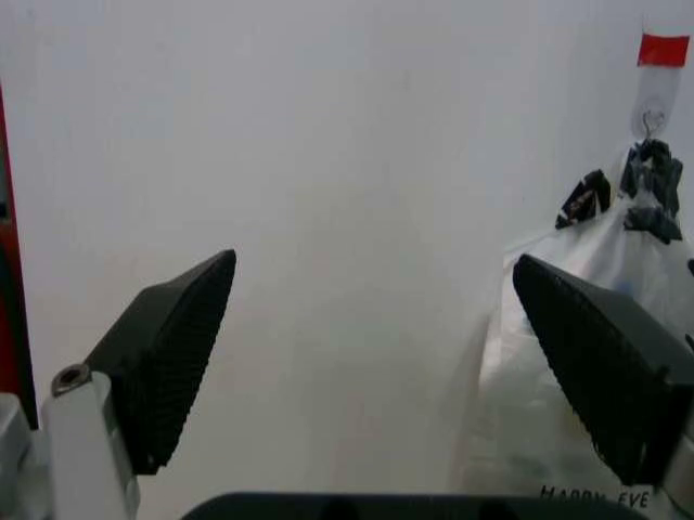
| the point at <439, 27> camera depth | 0.394m |
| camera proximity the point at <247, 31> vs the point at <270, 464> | the point at <247, 31> |
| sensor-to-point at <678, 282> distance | 0.418m |
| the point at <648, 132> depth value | 0.403m |
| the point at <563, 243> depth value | 0.428m |
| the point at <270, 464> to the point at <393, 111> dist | 0.406m |
